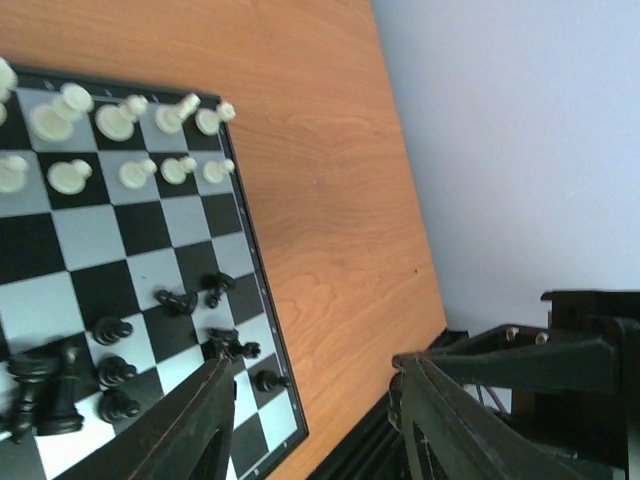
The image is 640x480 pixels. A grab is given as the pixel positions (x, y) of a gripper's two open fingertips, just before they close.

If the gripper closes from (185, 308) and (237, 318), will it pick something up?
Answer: No

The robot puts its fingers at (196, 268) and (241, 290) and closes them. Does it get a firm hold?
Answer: Yes

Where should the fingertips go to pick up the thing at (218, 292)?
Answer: [[192, 275], [242, 293]]

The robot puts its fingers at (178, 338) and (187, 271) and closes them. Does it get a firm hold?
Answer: Yes

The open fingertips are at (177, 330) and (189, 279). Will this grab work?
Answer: Yes

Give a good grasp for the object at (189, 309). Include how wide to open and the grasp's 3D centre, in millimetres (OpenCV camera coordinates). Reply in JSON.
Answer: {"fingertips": [[178, 272], [179, 336]], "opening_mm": 39, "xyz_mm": [-85, 38, 241]}

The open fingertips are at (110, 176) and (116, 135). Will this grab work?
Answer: No

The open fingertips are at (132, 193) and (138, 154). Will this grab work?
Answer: Yes

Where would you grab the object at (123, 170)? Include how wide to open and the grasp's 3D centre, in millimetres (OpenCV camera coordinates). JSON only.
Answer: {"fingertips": [[101, 166], [163, 182]], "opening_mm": 38, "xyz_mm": [-108, -40, 230]}

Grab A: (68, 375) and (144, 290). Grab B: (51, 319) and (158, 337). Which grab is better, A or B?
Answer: B

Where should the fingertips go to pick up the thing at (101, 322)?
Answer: [[73, 320], [141, 339]]

